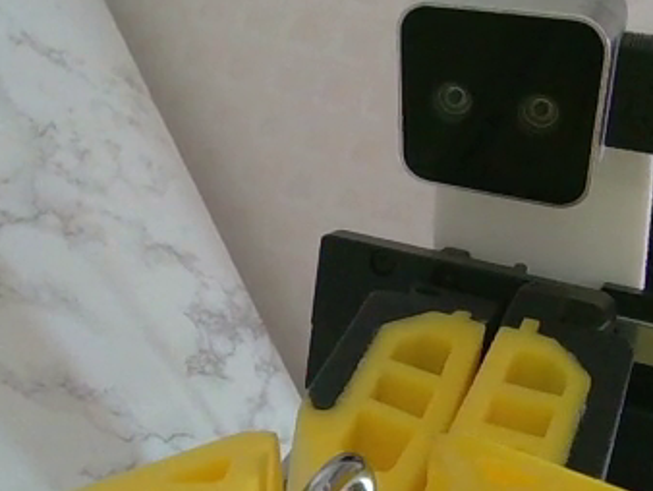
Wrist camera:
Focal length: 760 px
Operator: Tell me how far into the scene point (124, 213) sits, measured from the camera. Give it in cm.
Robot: 55.8 centimeters
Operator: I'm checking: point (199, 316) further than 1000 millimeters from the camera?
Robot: No
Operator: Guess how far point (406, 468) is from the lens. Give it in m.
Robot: 0.122 meters
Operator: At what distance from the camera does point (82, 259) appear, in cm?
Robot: 47.7 centimeters
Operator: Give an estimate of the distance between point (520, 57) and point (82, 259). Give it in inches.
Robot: 15.2 inches
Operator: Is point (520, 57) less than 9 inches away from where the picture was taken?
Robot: Yes
